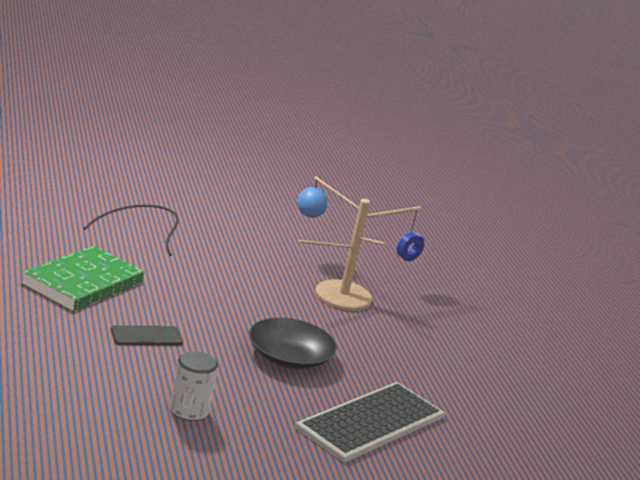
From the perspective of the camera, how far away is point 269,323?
2.73 m

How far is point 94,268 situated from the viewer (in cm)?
280.2

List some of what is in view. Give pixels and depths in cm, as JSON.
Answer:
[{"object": "keyboard", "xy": [369, 421], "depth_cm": 248.3}, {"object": "ball", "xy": [312, 202], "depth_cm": 299.3}]

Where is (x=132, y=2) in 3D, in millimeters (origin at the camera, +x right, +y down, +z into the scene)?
(-701, -888, 4844)

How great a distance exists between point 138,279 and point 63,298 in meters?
0.20

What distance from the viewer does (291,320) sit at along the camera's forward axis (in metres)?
2.75

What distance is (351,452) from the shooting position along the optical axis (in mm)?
2380

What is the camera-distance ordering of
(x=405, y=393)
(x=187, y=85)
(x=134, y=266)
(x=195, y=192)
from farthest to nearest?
(x=187, y=85) > (x=195, y=192) > (x=134, y=266) > (x=405, y=393)

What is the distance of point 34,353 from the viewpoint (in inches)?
98.31

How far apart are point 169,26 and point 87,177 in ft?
4.87

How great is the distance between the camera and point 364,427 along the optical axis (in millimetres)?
2464

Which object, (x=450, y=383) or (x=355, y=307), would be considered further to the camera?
(x=355, y=307)

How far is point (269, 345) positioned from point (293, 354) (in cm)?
5.5

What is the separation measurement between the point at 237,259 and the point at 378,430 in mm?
728

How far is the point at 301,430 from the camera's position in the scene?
242.8 cm

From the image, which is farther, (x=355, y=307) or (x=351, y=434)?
(x=355, y=307)

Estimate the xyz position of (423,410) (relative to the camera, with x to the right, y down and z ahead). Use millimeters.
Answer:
(204, 337, 2560)

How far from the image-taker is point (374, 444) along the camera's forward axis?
2.42 meters
